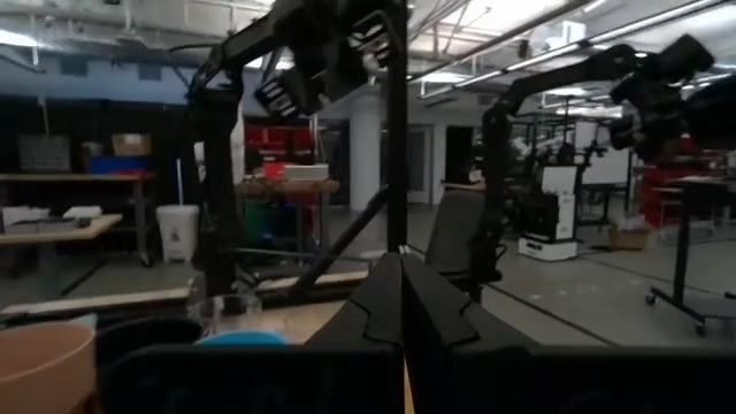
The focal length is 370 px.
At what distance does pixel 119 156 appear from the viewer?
15.129ft

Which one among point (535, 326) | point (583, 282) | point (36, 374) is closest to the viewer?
point (36, 374)

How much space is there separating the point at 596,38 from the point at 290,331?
5041 millimetres

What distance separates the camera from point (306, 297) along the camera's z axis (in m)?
0.776

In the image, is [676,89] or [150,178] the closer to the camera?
[676,89]

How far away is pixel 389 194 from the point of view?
80.8 cm

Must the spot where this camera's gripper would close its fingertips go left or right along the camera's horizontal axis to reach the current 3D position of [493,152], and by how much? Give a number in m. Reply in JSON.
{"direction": "right", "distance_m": 0.286}

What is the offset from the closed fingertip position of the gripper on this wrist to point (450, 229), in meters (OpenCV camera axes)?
(0.340, 0.065, 1.536)

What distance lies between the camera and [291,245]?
11.642ft

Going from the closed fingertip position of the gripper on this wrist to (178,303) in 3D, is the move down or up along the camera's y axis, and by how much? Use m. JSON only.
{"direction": "down", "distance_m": 0.167}

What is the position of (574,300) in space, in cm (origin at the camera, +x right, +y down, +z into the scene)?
(184.0, 81.5, 333.9)

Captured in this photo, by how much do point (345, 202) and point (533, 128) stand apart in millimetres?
2776

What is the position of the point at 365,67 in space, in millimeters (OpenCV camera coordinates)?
(-7, -170, 440)

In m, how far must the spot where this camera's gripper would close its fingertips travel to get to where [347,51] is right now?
0.371

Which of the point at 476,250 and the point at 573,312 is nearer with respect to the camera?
the point at 476,250

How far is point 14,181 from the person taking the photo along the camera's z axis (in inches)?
165.30

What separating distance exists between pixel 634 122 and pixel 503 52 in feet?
16.639

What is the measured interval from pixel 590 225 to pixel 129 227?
21.301 feet

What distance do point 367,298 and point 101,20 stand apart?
532.3 centimetres

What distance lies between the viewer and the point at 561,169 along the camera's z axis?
4.798 m

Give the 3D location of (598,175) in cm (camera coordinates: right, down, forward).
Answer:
(309.9, -47.7, 502.5)

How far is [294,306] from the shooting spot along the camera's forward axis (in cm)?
75.6

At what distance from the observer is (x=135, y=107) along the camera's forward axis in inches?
184.30

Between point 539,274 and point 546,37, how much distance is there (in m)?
3.016

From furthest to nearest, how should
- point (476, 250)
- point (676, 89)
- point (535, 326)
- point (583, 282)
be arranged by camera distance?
point (583, 282) → point (535, 326) → point (476, 250) → point (676, 89)

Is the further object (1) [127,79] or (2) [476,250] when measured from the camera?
(1) [127,79]

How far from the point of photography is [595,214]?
560.2 centimetres
